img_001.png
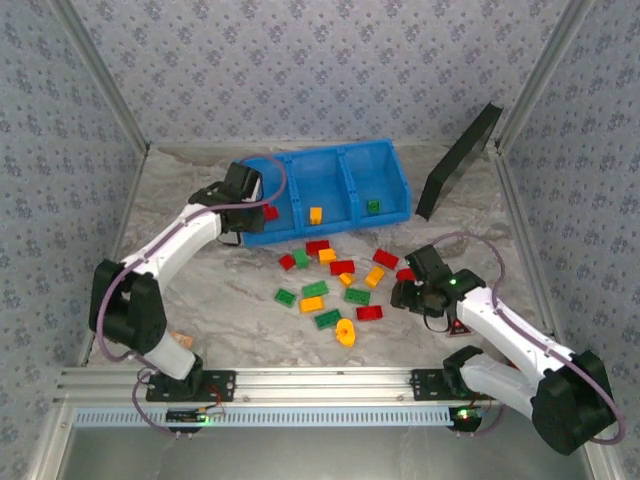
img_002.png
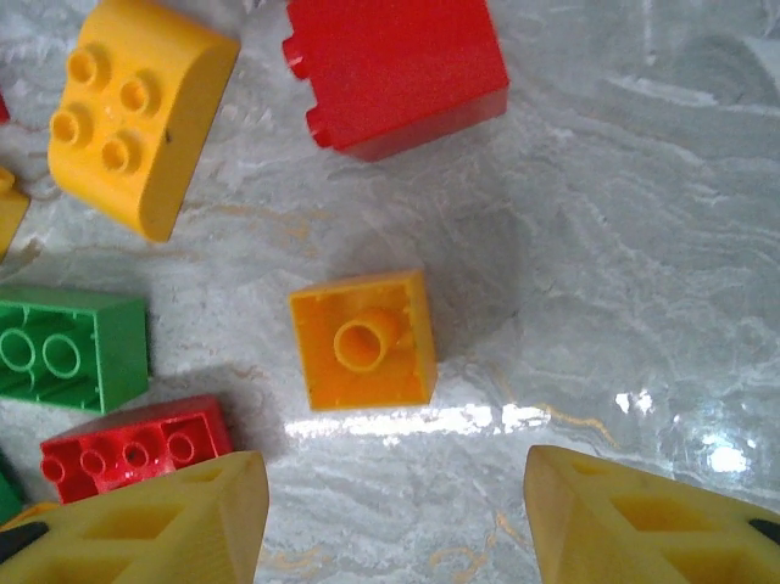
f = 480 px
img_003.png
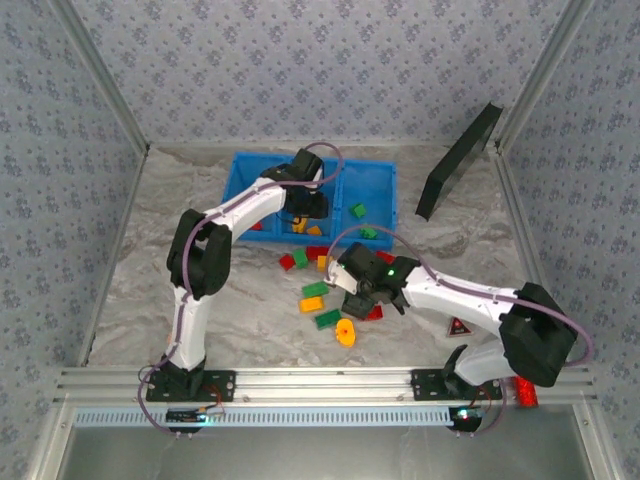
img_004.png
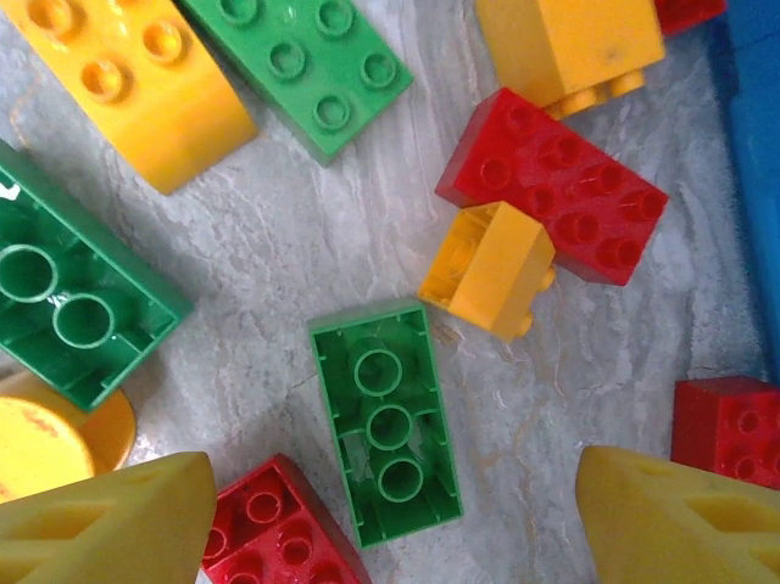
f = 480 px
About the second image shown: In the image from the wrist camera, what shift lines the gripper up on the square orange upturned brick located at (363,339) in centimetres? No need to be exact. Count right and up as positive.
-1, 1
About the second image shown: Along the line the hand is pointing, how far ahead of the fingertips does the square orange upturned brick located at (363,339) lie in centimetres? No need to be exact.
4
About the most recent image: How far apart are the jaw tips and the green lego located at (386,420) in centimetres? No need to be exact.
5
